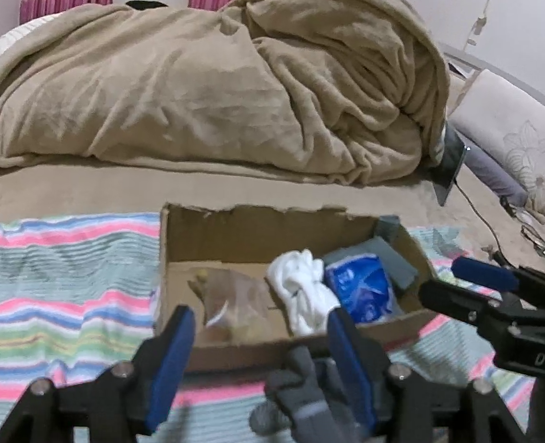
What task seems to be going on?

The grippers seem to be sorting or packing small items in a container on a bed.

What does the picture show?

Robot grippers reach toward an open cardboard box on a striped cloth, holding a clear bag, a white cloth bundle and a blue packet, with a beige blanket behind.

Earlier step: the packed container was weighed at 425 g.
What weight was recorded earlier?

The recorded weight was 425 g.

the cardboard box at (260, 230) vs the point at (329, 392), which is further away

the cardboard box at (260, 230)

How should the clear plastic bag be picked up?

Pinch it gently by a loose fold.

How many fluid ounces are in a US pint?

There are 16 US fluid ounces in a US pint.

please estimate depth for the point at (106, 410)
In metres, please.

approx. 0.054 metres

